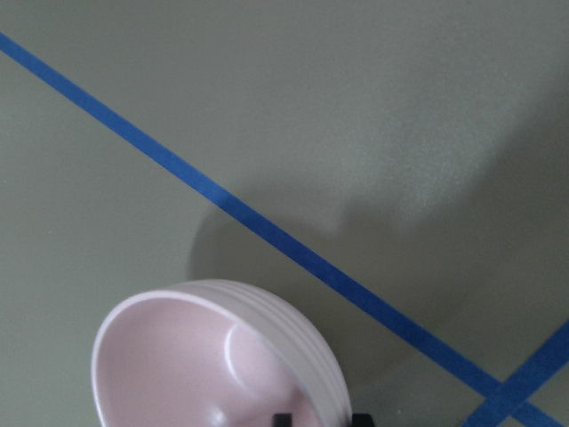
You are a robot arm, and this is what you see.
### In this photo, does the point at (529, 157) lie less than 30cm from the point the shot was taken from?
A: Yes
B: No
A

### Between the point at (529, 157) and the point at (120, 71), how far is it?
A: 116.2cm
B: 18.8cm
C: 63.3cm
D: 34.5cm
B

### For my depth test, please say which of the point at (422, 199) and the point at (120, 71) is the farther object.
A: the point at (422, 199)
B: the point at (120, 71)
B

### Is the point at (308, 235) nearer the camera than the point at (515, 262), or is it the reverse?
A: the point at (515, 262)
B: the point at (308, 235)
A

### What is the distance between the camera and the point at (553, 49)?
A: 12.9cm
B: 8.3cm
A

